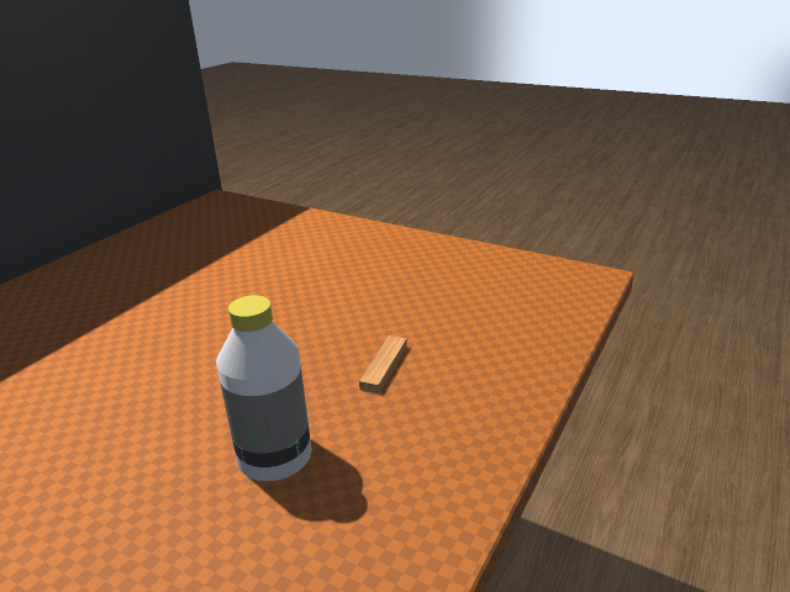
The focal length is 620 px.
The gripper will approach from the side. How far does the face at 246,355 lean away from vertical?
32 deg.
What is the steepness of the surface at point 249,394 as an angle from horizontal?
90 deg.
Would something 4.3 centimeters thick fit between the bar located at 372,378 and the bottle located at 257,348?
Yes.
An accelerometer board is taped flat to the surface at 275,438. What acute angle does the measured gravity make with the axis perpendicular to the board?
90 deg.
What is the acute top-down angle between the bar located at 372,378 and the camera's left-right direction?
70 deg.
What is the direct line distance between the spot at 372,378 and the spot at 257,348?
16.8 centimeters.
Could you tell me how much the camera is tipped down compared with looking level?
30 deg.
